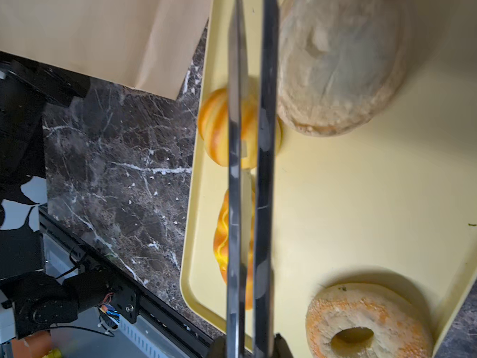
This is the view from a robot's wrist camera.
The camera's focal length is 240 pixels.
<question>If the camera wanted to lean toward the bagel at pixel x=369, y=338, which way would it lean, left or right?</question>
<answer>Right.</answer>
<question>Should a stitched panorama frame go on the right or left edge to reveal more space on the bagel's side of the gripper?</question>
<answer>Right.</answer>
